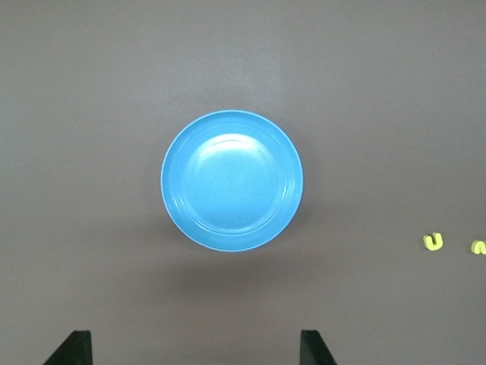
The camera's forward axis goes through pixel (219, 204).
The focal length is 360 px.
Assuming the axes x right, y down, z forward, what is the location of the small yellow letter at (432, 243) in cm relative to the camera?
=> 31.7, 5.9, 52.3
